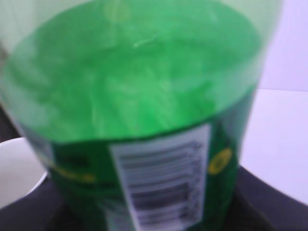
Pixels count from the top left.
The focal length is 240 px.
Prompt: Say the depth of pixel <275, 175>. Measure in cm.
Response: 23.7 cm

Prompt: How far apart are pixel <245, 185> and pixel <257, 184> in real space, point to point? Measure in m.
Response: 0.004 m

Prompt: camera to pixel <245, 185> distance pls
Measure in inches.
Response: 3.0 in

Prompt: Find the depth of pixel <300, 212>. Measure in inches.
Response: 2.4 in

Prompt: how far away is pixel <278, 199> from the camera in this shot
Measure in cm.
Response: 6.8 cm

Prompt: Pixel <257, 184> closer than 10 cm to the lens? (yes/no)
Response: yes

